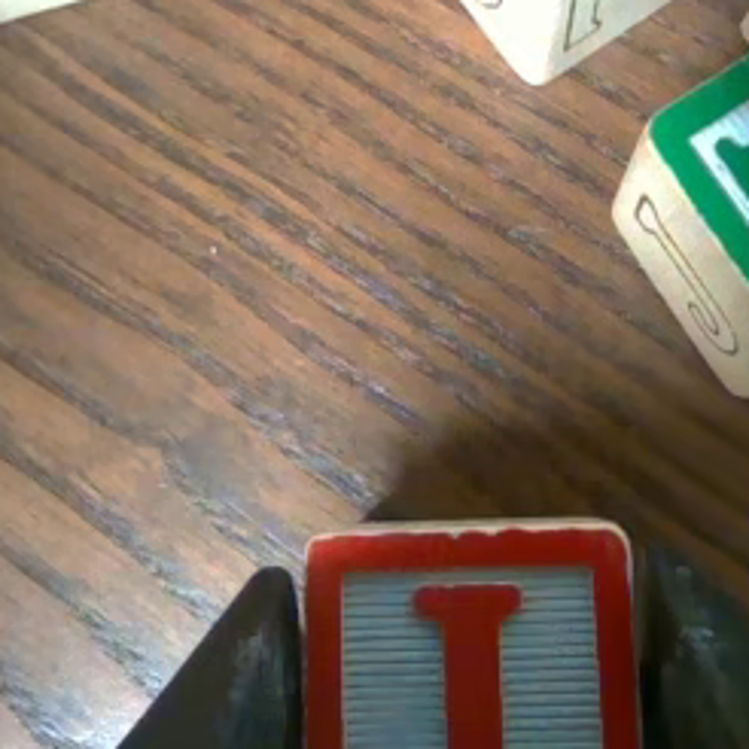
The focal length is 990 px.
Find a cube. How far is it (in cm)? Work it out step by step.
Position in the image: (470, 625)
Opposite edges: (309, 680), (634, 680)
Apparent size = 634 - 309 = 325 px
Actual size: about 2.8 cm
Depth = focal length * actual size / apparent size = 990 * 2.8 / 325 = 8.5 cm
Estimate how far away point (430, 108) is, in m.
0.129
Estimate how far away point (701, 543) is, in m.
0.117
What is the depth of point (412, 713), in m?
0.084
